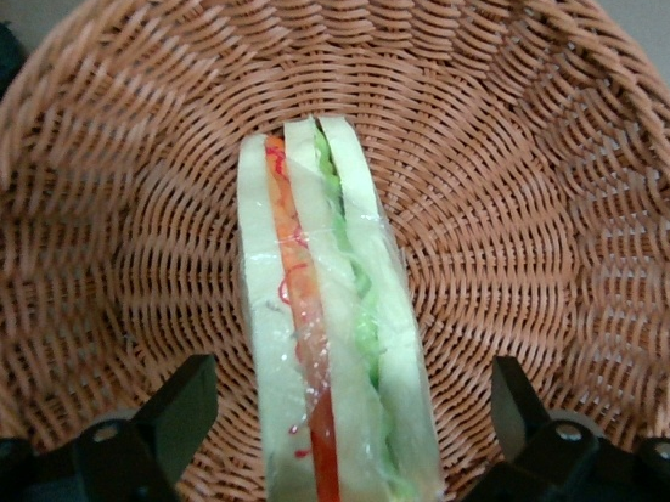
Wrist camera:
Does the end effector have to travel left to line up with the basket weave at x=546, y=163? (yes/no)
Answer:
No.
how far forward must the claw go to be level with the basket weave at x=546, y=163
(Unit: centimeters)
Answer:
6.8 cm.
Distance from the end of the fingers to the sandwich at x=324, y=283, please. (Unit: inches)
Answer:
1.5 in.
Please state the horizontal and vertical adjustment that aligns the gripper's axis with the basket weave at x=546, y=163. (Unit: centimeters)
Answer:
Right 8.4 cm, then up 6.7 cm.
